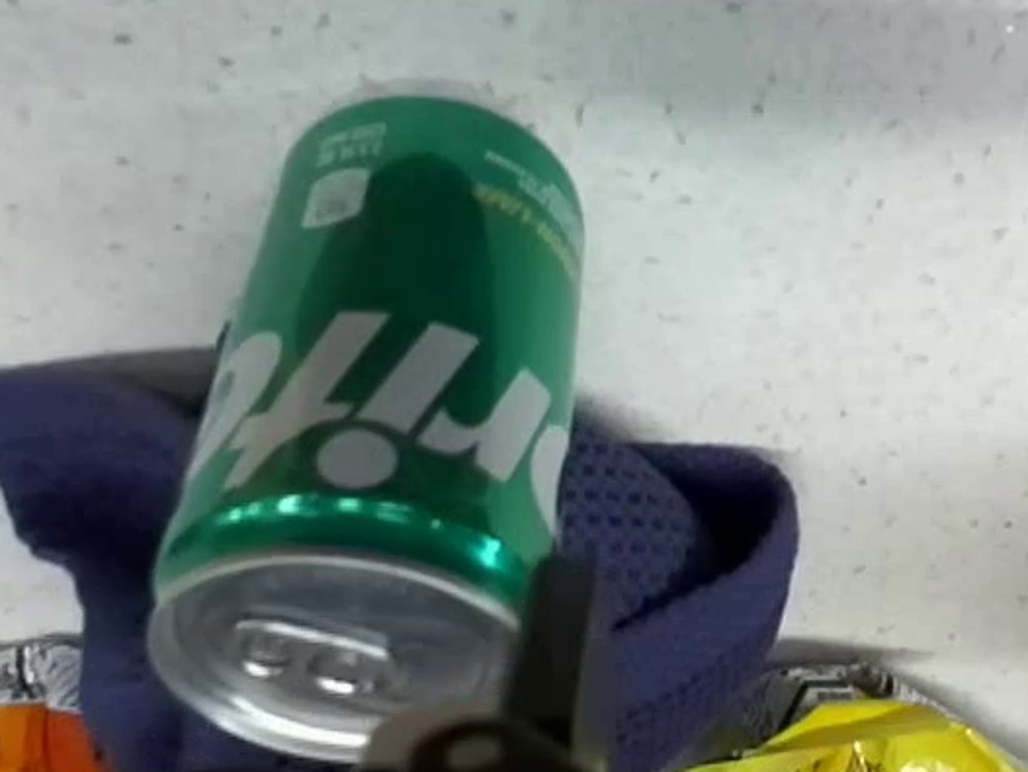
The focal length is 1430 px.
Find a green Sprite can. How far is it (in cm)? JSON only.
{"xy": [358, 540], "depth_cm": 19.1}
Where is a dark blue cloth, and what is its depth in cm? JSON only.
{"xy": [679, 511], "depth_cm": 31.4}
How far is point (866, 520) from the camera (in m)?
0.357
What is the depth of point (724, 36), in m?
0.249
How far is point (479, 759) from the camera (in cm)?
11.5
